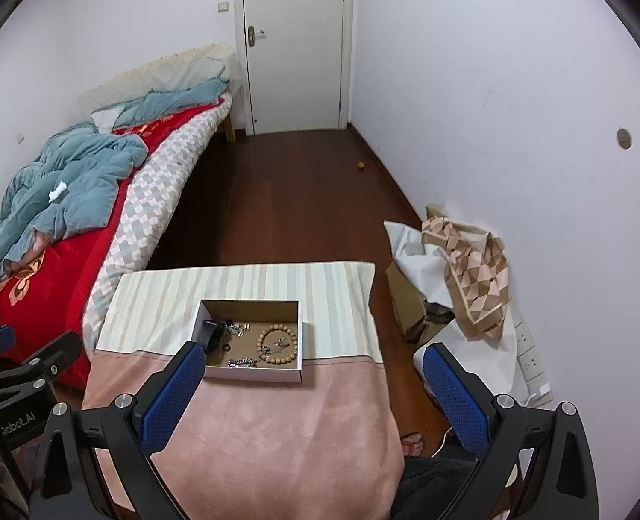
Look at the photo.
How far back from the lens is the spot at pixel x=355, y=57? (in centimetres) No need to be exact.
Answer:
about 169 centimetres
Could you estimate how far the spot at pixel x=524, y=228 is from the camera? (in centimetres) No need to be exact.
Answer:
about 60 centimetres
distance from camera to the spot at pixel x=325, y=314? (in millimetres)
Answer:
about 489 millimetres
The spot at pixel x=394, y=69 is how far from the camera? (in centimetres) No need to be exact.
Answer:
about 118 centimetres
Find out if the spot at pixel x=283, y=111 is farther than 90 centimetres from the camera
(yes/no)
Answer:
yes
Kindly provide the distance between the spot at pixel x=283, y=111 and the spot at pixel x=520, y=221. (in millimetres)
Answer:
about 2103 millimetres
